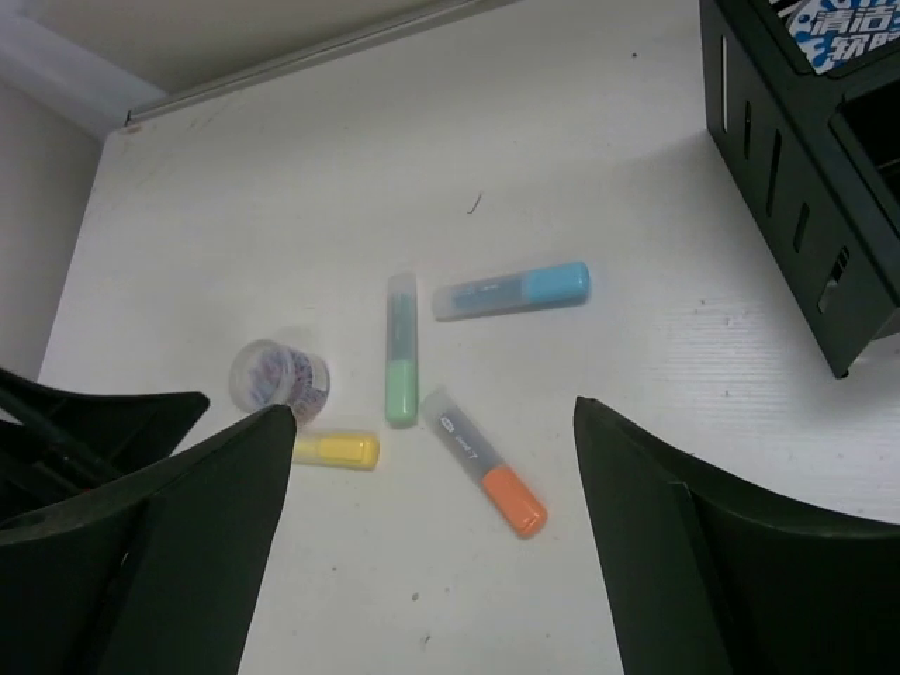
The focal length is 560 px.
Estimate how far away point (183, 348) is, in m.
0.547
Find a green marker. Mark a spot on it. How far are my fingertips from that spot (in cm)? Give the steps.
Where the fingertips would meet: at (433, 413), depth: about 14.9 cm
Green marker: at (401, 376), depth: about 41.1 cm
Ahead = object depth - fingertip depth = 41.1 - 14.9 = 26.2 cm
Right of the fingertips: about -3.3 cm
Down from the fingertips: about 0.6 cm
Distance = sqrt(ahead^2 + right^2 + down^2) = sqrt(26.2^2 + (-3.3)^2 + 0.6^2) = 26.4 cm
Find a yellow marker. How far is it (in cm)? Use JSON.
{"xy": [332, 449], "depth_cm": 42.0}
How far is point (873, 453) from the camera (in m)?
0.291
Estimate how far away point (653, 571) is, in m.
0.093
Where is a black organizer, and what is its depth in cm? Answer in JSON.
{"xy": [807, 139], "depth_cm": 22.3}
